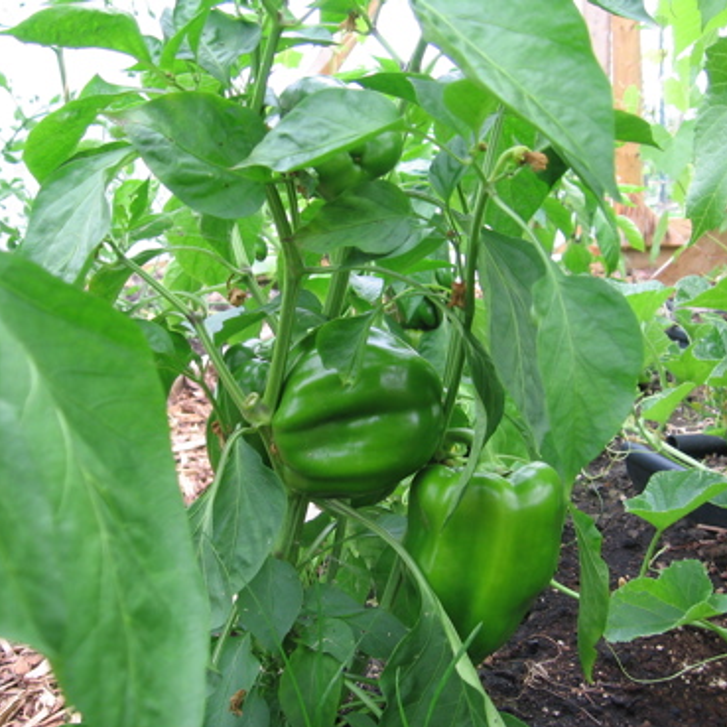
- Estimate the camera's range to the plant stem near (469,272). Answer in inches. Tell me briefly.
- 26.9 in, roughly.
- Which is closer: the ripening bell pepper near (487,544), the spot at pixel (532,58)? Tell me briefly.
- That would be the spot at pixel (532,58).
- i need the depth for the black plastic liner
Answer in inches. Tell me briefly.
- 45.1 in.
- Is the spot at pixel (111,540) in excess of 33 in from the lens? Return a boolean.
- false
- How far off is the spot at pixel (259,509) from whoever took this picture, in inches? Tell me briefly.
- Around 27.5 in.
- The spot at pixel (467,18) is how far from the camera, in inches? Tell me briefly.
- About 20.7 in from the camera.
